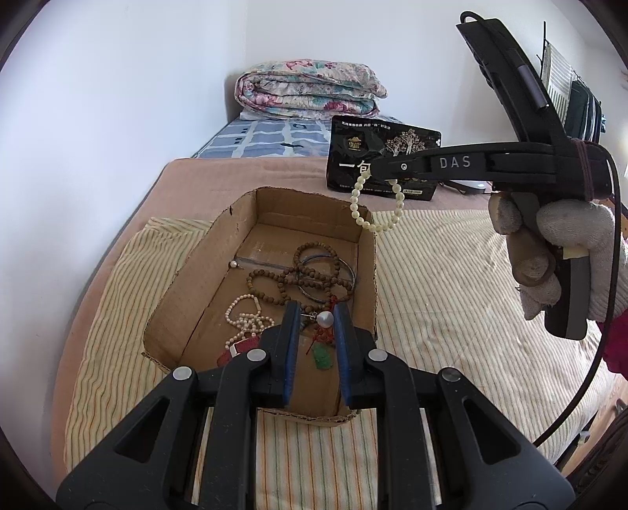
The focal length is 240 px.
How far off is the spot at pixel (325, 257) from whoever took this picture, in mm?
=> 311
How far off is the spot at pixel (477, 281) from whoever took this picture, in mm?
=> 302
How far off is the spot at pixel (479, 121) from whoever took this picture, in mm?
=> 1500
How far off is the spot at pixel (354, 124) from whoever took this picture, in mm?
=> 417
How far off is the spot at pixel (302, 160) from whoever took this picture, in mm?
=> 575
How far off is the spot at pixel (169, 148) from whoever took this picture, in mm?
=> 510
